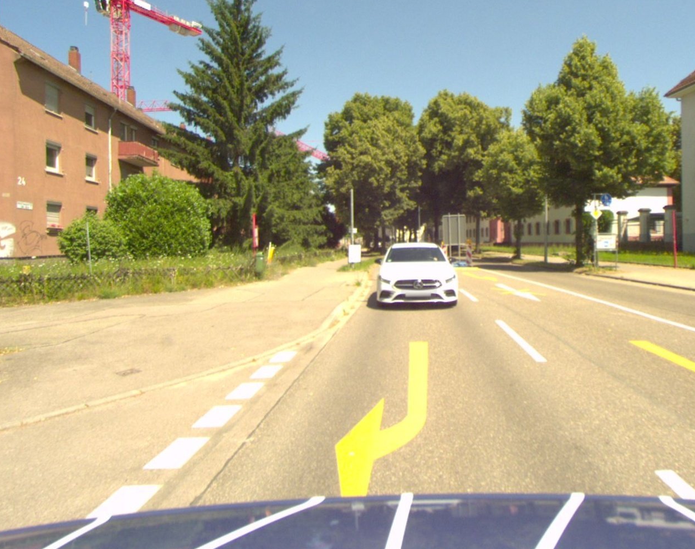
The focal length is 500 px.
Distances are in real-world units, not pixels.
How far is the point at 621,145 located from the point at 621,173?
171cm

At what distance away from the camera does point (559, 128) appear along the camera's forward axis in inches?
843

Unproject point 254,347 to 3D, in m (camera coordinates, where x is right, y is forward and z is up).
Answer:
(-1.32, 7.93, -1.08)

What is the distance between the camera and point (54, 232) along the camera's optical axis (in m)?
21.5

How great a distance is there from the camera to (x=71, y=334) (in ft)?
31.2

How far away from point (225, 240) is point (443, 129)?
27.3 metres

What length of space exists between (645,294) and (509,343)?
9088 millimetres

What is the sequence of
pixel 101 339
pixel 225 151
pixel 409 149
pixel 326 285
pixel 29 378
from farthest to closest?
pixel 409 149
pixel 225 151
pixel 326 285
pixel 101 339
pixel 29 378

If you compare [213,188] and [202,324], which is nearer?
[202,324]

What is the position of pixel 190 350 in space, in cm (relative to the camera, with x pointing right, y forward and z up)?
(-222, 781, -110)

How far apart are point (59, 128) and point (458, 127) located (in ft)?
114

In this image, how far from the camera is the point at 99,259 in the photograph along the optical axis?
21488 millimetres

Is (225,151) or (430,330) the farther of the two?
(225,151)

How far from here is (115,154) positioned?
3088cm

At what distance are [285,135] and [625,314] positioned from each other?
2688 centimetres

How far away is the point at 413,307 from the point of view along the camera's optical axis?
11729 millimetres

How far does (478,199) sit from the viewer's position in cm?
4306

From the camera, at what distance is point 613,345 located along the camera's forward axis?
7.12 m

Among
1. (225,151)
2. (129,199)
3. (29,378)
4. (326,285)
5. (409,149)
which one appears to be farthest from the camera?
(409,149)

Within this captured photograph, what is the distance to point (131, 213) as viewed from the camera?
25.5 metres

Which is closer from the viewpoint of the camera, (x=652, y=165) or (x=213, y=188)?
(x=652, y=165)

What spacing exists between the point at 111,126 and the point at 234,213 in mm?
8294

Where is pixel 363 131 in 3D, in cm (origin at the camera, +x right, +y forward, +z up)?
(193, 5050, 1454)
